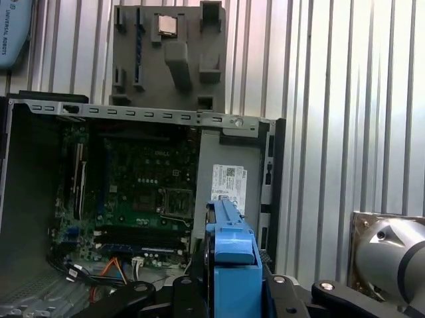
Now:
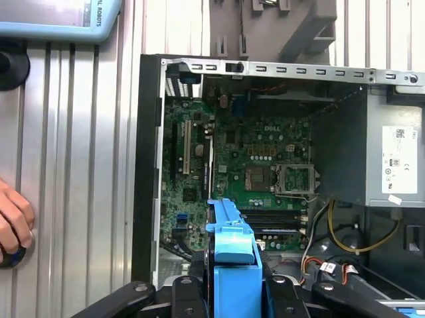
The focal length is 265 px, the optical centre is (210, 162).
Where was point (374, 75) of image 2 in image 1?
[200, 118]
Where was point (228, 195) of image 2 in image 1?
[117, 214]
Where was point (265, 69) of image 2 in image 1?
[97, 111]
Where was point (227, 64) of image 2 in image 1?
[64, 106]
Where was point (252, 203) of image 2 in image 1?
[139, 222]
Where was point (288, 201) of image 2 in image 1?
[173, 222]
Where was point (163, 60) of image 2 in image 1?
[10, 100]
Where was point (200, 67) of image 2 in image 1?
[40, 108]
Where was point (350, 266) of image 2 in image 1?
hidden
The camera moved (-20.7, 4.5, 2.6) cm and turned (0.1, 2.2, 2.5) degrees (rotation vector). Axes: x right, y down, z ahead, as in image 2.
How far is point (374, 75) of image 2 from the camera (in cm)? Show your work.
In image 1: (200, 118)
Lens distortion: small
Without the rotation = (200, 118) rotated by (-0.1, -2.2, -2.5) degrees = (188, 119)
Parallax in x = 188 - 374 = -186 px
Pixels from centre = 188 - 210 = -22 px
Depth = (focal length * move right - pixels from centre * move ahead) / parallax = (265 * (-20.7) - (-22) * 2.6) / (-186) = (-5485.5 - (-57.2)) / (-186) = -5428.3 / (-186) = 29.2 cm
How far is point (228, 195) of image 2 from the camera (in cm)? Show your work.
In image 1: (117, 214)
Lens distortion: small
Without the rotation = (117, 214) rotated by (-0.1, -2.2, -2.5) degrees = (108, 220)
Parallax in x = 108 - 228 = -120 px
Pixels from centre = 108 - 210 = -102 px
Depth = (focal length * move right - pixels from centre * move ahead) / parallax = (265 * (-20.7) - (-102) * 2.6) / (-120) = (-5485.5 - (-265.2)) / (-120) = -5220.3 / (-120) = 43.5 cm
